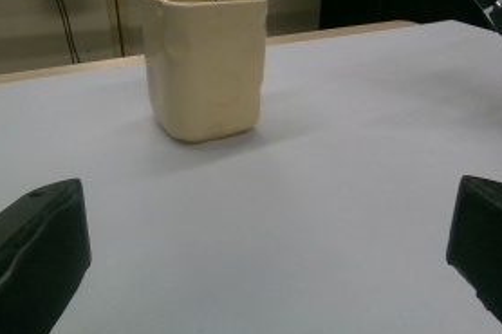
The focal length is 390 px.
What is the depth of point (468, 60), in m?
0.516
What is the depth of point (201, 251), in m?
0.223
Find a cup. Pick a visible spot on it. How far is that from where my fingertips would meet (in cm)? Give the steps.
Where the fingertips would meet: at (263, 193), depth ~ 11.4 cm
Cup: at (204, 31), depth ~ 26.7 cm
Forward = object depth - fingertip depth = 26.7 - 11.4 = 15.3 cm
Right of the fingertips ~ -2.7 cm
Down from the fingertips ~ -10.1 cm
Total distance = sqrt(forward**2 + right**2 + down**2) = sqrt(15.3**2 + (-2.7)**2 + (-10.1)**2) = 18.5 cm
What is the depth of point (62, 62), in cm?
142.7
